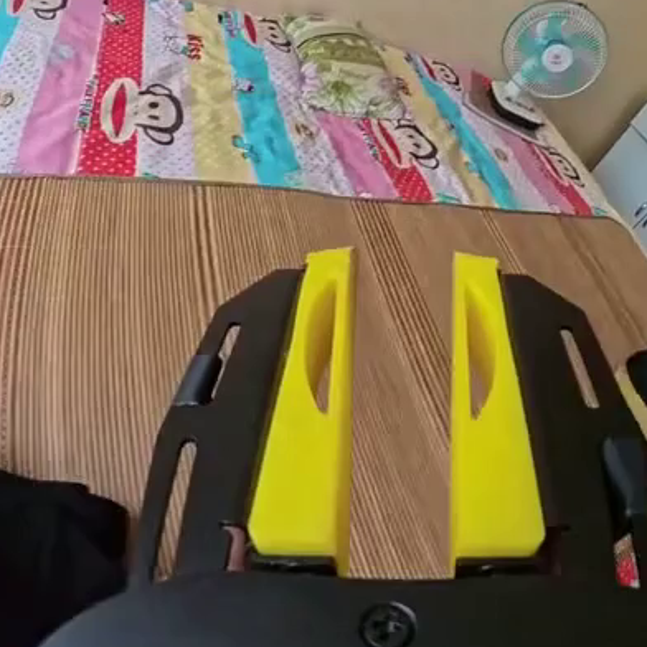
Query: How much distance separates the camera from the bamboo mat @ <23, 284>? A rough figure will do.
Result: Approx. 59 cm
Query: How far is the spot at pixel <530, 223> from where the picture was taken? A rough figure will do.
Result: Approx. 108 cm
Query: distance camera the spot at pixel <235, 146>
A rough figure will do.
Result: Approx. 86 cm
Query: How far back is the spot at pixel <316, 18> relative to the spot at pixel <103, 66>, as seen by the camera? A rough figure will do.
Result: Approx. 32 cm
Query: Depth reading at the spot at pixel <286, 136>? A rough figure will do.
Result: Approx. 94 cm
Query: Could you tell me how far apart the bamboo mat @ <23, 284> and the spot at pixel <316, 18> really are? A rough figure will do.
Result: Approx. 110 cm
Query: Distance of the spot at pixel <464, 83> relative to the spot at pixel <103, 66>? A rough figure will do.
Result: Approx. 118 cm
